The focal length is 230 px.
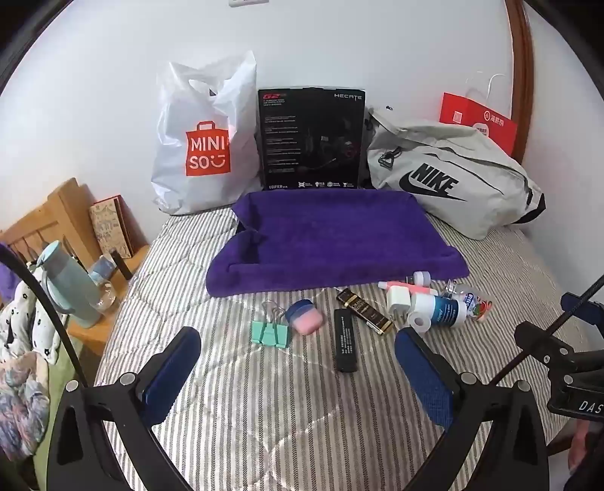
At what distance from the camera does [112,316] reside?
430 millimetres

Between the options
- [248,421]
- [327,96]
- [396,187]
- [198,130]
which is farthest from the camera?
[396,187]

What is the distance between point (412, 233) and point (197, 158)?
16.25 inches

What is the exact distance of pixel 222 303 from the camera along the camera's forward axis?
293mm

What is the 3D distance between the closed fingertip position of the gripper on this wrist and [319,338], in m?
0.136

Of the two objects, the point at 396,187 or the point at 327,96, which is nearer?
the point at 327,96

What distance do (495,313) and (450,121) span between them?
452mm

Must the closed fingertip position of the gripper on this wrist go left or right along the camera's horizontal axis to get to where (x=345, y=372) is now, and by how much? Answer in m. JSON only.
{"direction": "right", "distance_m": 0.049}

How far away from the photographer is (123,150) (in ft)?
1.528

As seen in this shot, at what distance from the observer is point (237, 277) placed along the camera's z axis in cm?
29.1

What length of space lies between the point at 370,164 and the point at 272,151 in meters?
0.216

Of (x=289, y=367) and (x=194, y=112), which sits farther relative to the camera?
(x=194, y=112)

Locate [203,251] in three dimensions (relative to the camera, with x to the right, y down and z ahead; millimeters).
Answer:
(-162, -18, 371)

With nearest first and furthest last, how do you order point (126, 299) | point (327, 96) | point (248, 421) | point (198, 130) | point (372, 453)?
point (372, 453) → point (248, 421) → point (126, 299) → point (198, 130) → point (327, 96)

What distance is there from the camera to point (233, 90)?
0.328 m

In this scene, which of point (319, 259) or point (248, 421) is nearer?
point (248, 421)

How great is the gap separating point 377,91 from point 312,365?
21.90 inches

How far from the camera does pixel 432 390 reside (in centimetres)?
6.6

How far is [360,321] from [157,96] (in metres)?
0.664

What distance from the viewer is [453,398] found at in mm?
54

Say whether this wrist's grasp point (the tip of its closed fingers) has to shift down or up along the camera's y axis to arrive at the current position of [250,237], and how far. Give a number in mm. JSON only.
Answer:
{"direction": "up", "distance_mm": 72}

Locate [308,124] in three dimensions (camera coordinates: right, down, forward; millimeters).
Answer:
(19, -270, 397)

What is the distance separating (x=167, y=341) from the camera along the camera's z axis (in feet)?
0.817

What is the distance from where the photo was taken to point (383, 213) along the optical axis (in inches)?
16.85

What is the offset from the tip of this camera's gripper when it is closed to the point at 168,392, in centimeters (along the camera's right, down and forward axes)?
(-4.9, 1.5, -6.3)

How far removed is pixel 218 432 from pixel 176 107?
19.41 inches

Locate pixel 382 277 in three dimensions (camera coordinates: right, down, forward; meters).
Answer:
(0.115, 0.021, 0.301)
